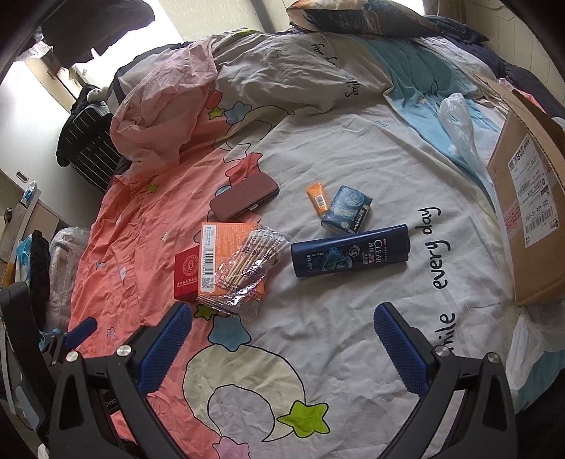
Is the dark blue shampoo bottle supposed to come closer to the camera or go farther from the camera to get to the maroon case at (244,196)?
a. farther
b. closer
a.
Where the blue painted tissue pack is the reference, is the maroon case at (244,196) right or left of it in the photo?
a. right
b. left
b.
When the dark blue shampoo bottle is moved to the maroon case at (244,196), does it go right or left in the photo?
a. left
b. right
a.
